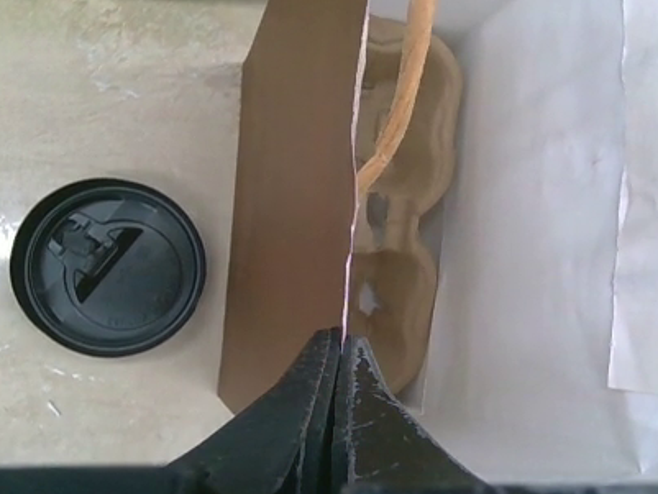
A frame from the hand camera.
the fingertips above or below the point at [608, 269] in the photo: below
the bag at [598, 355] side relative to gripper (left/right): right
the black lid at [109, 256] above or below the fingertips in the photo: above
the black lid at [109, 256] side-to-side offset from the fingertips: 134 mm left
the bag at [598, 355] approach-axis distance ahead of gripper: 40 mm
